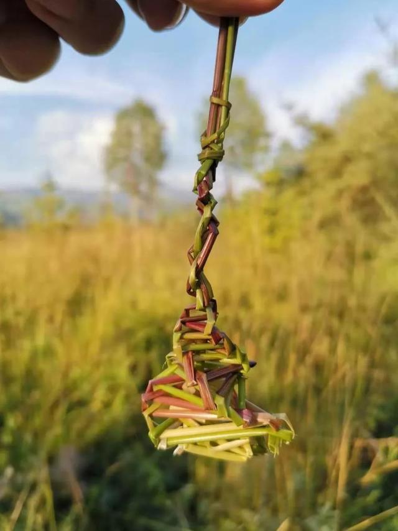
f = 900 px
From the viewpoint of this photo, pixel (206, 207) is 23.7 cm away.
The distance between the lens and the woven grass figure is 23.9 cm.
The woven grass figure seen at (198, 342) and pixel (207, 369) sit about 0.8 cm from each other.
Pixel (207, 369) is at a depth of 24.2 cm.
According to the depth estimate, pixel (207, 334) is 23.5 cm from the camera.
